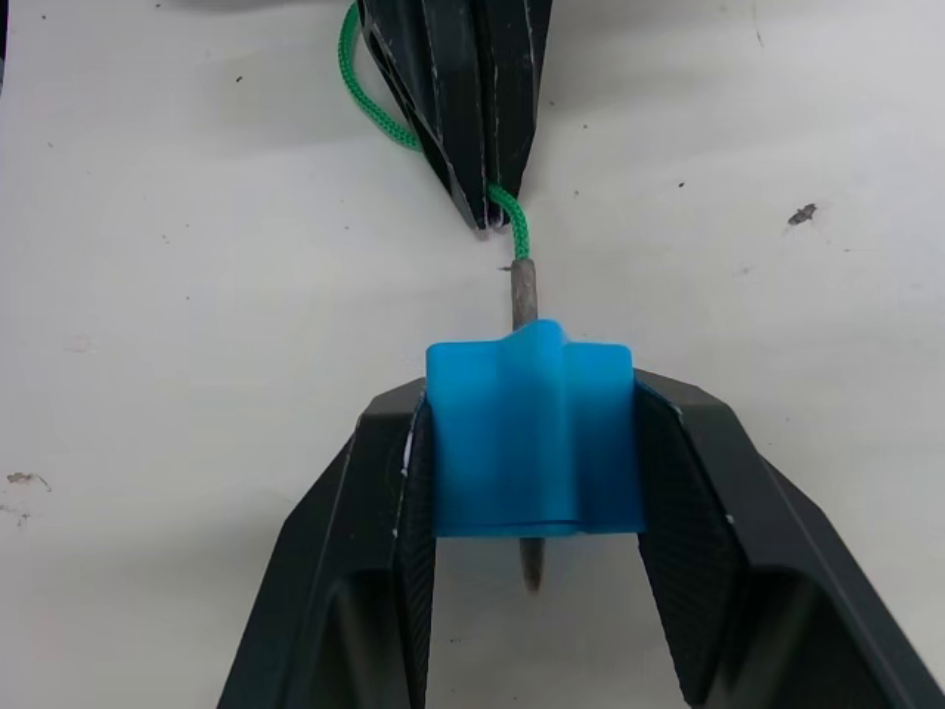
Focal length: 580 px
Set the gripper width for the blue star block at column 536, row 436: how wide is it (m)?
roughly 0.028 metres
